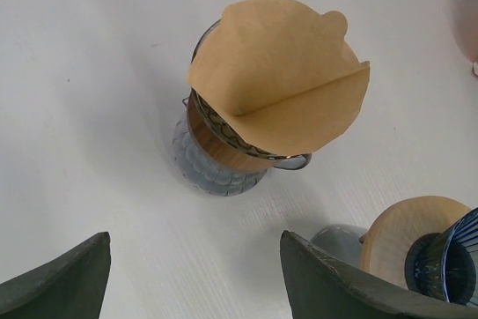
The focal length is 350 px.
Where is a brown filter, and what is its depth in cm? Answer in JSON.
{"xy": [277, 69], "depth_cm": 25.0}
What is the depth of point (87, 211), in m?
0.36
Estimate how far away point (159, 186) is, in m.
0.38
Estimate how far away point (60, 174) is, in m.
0.36
